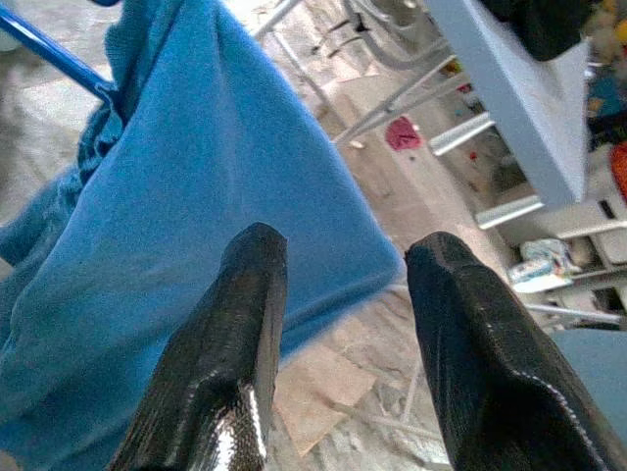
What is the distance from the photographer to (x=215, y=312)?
0.06 meters

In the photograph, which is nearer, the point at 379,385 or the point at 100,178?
the point at 100,178

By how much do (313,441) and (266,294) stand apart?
3.374 feet

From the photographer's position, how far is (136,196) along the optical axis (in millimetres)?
150

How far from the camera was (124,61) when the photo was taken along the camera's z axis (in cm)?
13.4

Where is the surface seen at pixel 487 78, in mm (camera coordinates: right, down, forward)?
(219, -190, 496)

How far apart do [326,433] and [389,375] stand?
28.0cm

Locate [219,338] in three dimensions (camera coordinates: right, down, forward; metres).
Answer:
(-0.014, 0.016, 0.060)

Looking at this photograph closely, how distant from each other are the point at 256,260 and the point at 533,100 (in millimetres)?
575

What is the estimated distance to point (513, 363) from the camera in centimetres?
5.7

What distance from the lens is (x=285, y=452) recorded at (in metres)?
0.92

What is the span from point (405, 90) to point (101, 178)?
903 mm

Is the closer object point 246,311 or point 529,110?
point 246,311

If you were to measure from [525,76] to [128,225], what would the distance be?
22.35 inches

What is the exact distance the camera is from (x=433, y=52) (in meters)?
0.87

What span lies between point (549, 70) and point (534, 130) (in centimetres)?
22.1

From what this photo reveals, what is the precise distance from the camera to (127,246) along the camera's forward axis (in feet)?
0.51

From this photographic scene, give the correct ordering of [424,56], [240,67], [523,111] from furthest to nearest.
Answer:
[424,56] > [523,111] > [240,67]

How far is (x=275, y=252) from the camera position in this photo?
8.6 centimetres

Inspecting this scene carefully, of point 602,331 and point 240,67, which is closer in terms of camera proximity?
point 240,67

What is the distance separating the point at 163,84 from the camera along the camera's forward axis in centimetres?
13.2

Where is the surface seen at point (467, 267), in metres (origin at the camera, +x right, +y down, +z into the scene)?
(0.030, 0.007, 0.076)

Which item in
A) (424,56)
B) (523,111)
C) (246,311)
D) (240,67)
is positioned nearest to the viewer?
(246,311)
